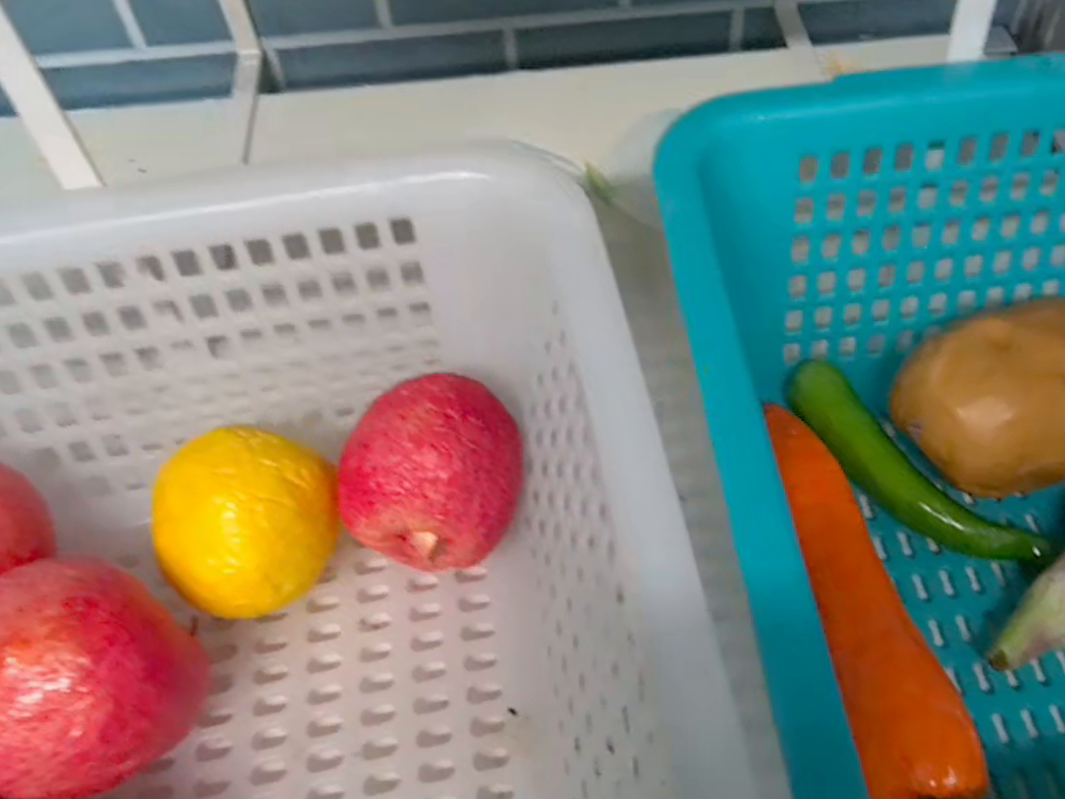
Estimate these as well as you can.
(1) To put a marker next to the potato on the side nearest the yellow fruit at pixel 242,522, should it go on the right or left of the potato in the photo?
Solution: left
(2) Cropping steadily from the right border, which object starts losing pixels first: the yellow fruit at pixel 242,522 or the potato?
Solution: the potato
(3) If this photo were rotated 180 degrees, which would then sit nearer the top edge, the yellow fruit at pixel 242,522 or the potato?
Solution: the yellow fruit
